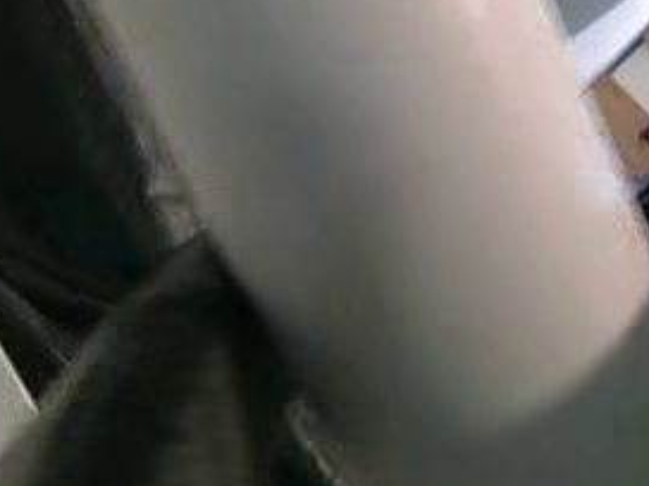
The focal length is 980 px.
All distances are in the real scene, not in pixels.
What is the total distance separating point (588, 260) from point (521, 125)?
0.012 metres

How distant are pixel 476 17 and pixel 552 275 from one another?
0.020 m

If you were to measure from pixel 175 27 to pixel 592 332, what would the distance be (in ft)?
0.128

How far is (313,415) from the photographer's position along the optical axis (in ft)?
0.282

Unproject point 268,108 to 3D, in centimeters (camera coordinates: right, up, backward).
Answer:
(-0.4, 1.0, -7.1)

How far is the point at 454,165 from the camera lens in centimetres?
7.0

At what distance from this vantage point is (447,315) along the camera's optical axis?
7.2cm

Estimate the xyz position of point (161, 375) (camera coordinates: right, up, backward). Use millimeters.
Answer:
(-12, -10, -76)

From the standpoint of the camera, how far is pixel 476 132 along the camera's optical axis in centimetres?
7.0

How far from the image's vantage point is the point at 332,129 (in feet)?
0.228

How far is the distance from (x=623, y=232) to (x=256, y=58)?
3.2 cm

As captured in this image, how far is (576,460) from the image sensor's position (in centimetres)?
7.6

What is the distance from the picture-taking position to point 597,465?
0.251 ft

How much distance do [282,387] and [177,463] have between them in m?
0.015

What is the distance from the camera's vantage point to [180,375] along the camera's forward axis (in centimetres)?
7.6

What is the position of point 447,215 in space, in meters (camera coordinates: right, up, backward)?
(0.009, 0.002, -0.070)

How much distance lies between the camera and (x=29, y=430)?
2.95 inches
